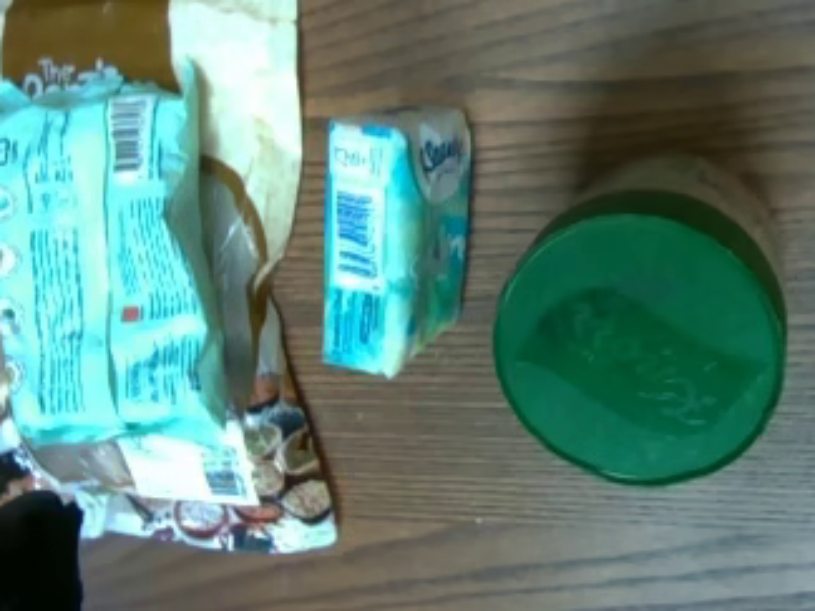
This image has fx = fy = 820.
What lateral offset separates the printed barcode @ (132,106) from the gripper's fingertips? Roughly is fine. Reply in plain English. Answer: Taken left-right from the claw, the printed barcode @ (132,106) is located 12 centimeters left.
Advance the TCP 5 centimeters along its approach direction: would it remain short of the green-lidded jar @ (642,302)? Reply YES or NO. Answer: YES.
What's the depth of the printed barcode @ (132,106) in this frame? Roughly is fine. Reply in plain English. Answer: In camera coordinates, the printed barcode @ (132,106) has a depth of 27 centimeters.
